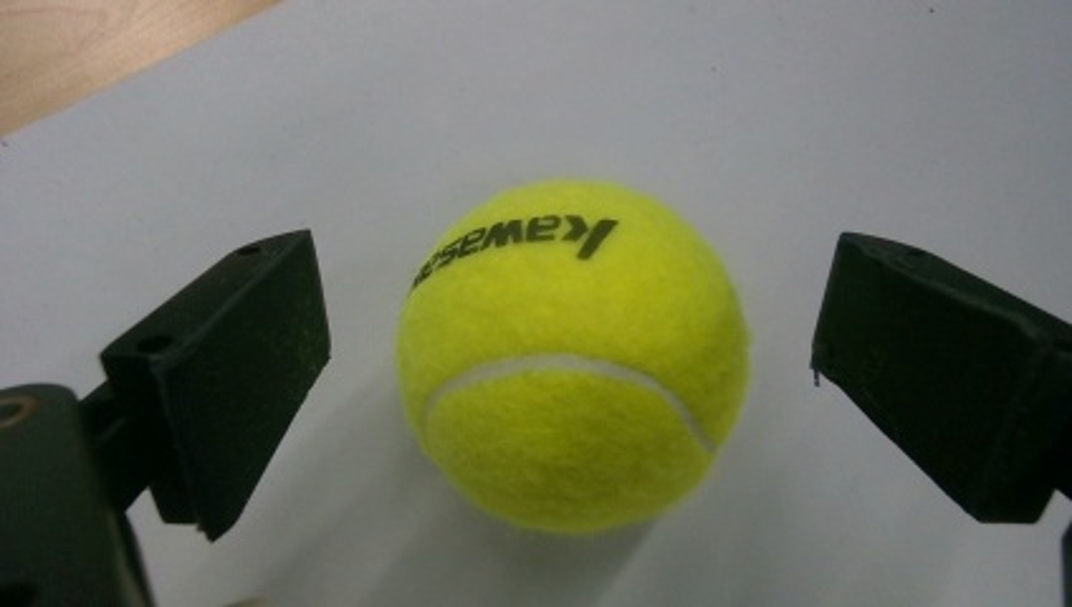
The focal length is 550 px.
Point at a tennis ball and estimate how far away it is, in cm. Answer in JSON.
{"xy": [575, 335], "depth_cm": 7.8}
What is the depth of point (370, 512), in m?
0.122
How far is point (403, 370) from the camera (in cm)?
9.4
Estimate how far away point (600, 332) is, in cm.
7.8
